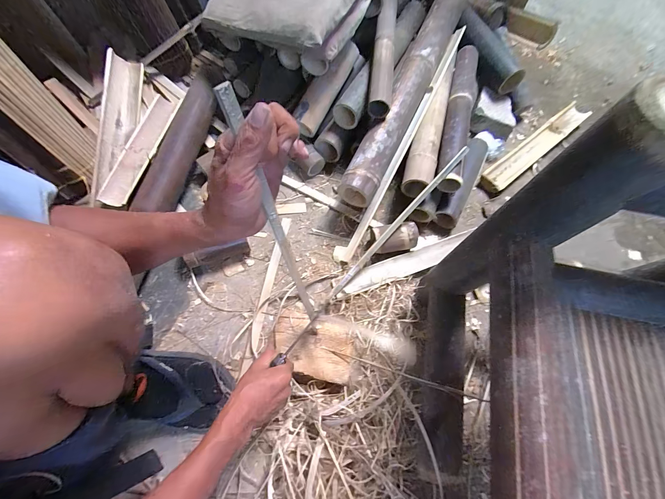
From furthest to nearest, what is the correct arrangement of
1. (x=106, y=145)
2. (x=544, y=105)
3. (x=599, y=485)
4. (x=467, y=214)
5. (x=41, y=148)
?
(x=544, y=105)
(x=467, y=214)
(x=106, y=145)
(x=41, y=148)
(x=599, y=485)

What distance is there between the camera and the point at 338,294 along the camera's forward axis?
626 mm

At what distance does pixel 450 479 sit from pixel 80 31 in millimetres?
1225

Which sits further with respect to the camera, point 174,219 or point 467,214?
point 467,214

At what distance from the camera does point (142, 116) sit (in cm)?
67.5

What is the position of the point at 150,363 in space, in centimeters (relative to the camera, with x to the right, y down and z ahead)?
(-33.0, 20.6, 51.2)

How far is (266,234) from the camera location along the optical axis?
0.688 meters

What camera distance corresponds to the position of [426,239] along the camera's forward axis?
0.713 m

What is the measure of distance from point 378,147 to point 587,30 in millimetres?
1127

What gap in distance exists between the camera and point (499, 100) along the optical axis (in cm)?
80.1

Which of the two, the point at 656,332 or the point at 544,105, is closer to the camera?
the point at 656,332

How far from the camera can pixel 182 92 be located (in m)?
0.716

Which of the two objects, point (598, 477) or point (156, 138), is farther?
point (156, 138)

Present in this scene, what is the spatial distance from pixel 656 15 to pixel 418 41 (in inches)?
43.66

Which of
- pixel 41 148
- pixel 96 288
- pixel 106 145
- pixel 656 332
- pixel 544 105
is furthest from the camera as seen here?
pixel 544 105

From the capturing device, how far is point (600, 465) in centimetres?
26.2

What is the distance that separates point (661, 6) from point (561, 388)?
5.623 feet

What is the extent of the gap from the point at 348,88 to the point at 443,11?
0.339 meters

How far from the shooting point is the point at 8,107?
0.472 m

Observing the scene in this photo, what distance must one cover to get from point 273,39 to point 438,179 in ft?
1.494

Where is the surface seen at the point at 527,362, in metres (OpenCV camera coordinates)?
(0.194, 0.112, 0.281)

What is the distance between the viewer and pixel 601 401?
28.3 centimetres

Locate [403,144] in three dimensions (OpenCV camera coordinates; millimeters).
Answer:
(173, -256, 688)
